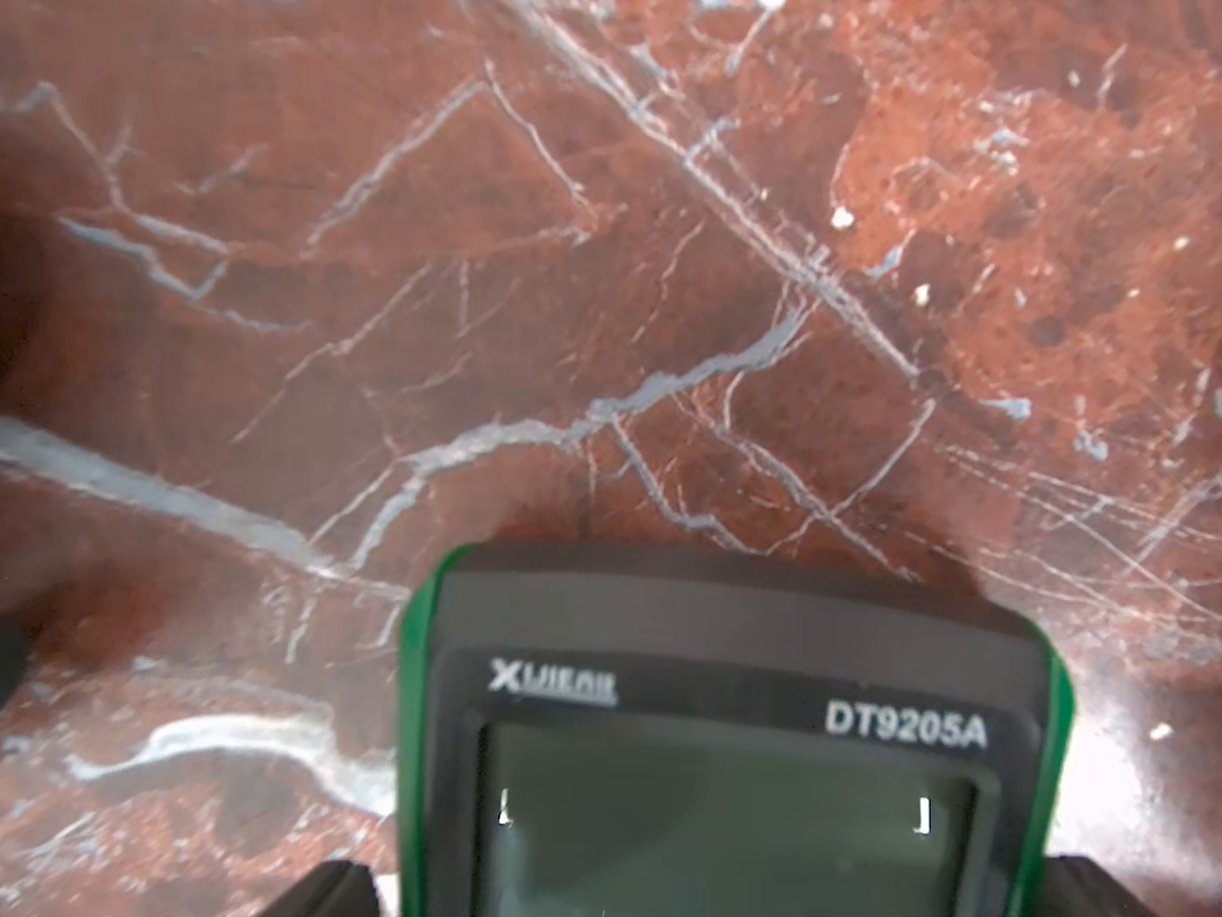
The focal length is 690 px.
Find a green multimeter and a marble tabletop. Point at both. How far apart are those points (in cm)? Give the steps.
Green multimeter: at (733, 638), depth ≈ 8.4 cm
Marble tabletop: at (680, 269), depth ≈ 10.0 cm
Offset across the image ≈ 4.8 cm
Depth offset = 10.0 - 8.4 = 1.6 cm
Distance = √(offset across the image² + depth offset²) = √(4.8² + 1.6²) = 5.1 cm
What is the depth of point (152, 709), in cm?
11.4
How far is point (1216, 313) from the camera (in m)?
0.10
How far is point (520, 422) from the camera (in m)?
0.10
